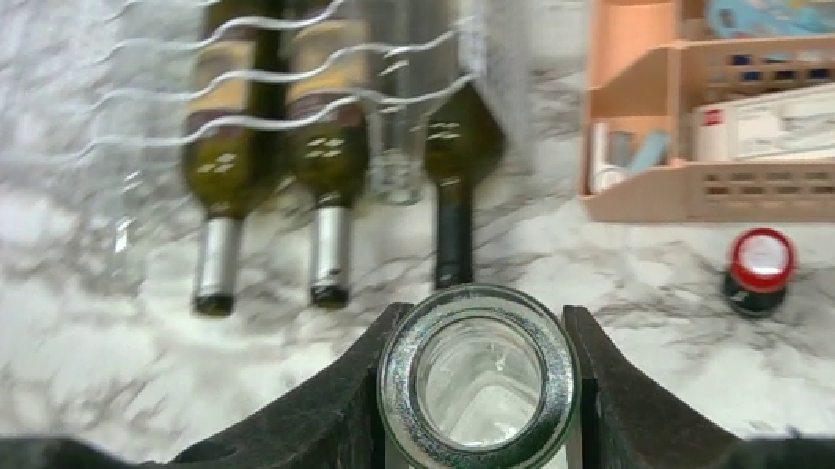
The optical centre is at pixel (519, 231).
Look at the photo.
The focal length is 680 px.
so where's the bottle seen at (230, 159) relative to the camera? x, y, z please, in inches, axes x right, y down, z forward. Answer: -8.3, -2.1, 19.6
